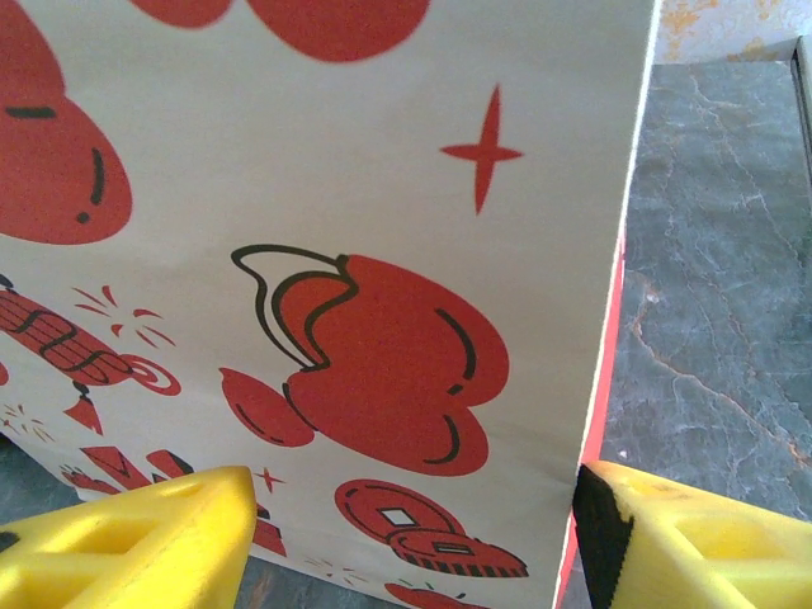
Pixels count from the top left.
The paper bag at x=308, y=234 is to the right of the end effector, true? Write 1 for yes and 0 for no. 0
